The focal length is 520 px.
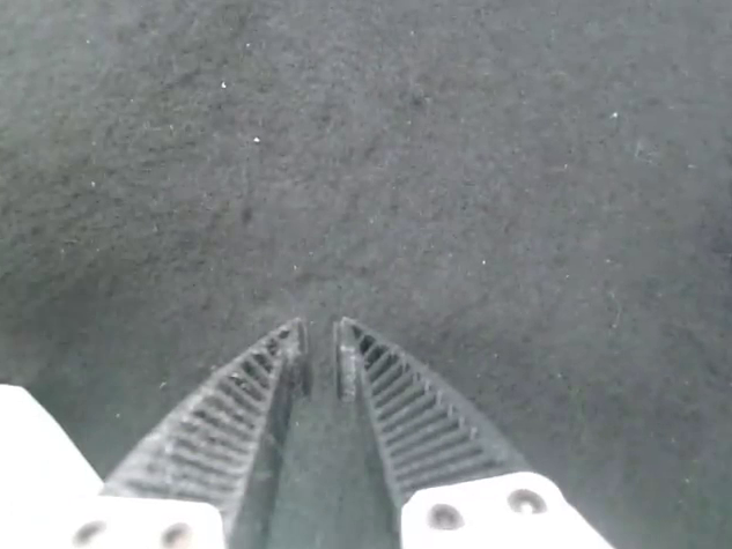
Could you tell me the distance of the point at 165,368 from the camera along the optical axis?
160 mm

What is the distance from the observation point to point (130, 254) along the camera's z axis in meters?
0.167

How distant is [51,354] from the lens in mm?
160

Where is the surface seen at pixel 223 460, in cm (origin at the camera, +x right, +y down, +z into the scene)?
(-2.3, 3.0, 8.6)

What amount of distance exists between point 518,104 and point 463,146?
0.081 ft

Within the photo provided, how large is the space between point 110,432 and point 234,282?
57 millimetres

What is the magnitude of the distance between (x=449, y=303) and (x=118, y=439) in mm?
108

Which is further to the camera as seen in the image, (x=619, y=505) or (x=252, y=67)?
(x=252, y=67)

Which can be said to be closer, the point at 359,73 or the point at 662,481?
the point at 662,481

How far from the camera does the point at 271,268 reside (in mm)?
167

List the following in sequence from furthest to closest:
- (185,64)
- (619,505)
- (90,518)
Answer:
(185,64)
(619,505)
(90,518)

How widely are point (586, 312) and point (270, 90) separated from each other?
12.7cm

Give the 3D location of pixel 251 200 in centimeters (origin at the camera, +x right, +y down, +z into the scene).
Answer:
(-3.8, -2.4, 17.2)

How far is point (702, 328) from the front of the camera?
0.541 ft

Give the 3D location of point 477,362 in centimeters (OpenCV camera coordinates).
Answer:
(3.4, 2.7, 16.2)

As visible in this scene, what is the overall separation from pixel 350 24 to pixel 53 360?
0.486 feet

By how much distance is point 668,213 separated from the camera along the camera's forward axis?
0.566 feet

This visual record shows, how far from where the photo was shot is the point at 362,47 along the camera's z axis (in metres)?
0.184

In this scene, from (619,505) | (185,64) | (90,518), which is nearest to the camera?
(90,518)

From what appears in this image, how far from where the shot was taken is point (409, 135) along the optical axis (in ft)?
0.582

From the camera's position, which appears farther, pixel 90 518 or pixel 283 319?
pixel 283 319

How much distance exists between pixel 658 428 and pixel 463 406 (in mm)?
93

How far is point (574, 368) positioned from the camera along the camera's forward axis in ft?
0.531
